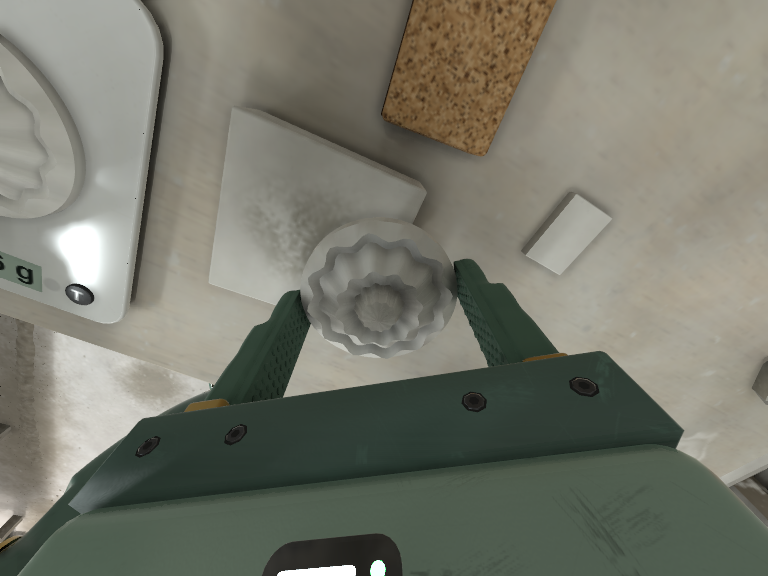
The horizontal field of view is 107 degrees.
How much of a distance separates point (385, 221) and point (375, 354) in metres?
0.073

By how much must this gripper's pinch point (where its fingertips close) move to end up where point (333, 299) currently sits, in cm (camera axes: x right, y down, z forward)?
(-2.2, 0.4, -1.6)

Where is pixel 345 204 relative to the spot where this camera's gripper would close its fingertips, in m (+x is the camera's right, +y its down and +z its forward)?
(-0.020, -0.050, 0.013)

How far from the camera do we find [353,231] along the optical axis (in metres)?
0.128

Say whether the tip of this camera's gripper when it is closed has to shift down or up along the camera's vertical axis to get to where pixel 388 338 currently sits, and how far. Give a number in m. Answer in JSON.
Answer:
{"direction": "down", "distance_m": 0.024}

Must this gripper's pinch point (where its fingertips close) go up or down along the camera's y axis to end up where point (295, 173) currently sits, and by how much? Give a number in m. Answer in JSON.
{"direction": "up", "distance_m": 0.065}

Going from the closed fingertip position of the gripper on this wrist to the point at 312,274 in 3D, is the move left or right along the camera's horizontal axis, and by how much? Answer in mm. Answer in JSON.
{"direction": "left", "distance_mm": 31}

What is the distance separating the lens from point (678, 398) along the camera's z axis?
296 mm

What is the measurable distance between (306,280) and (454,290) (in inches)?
2.86

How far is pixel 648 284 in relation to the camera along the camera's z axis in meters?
0.232

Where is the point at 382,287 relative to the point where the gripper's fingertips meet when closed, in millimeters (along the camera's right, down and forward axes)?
(2, -2, -18)

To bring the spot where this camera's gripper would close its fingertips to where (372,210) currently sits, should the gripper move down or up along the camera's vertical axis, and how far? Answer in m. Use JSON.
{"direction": "up", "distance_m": 0.047}

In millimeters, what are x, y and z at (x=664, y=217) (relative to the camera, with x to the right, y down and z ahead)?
(202, -51, 205)

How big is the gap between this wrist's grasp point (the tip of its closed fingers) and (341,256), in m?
0.031

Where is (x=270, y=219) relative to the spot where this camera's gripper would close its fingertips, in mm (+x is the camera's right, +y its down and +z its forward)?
(-65, -43, 18)

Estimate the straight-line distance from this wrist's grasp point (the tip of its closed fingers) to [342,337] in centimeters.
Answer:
3.2

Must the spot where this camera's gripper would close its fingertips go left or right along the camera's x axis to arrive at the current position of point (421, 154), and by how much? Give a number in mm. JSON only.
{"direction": "right", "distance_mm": 27}

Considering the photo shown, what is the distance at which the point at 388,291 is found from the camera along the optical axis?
0.132 m

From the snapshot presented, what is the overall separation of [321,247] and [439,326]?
2.84 inches

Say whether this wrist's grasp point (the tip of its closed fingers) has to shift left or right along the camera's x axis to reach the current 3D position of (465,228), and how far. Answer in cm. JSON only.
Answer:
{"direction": "right", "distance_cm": 6.2}
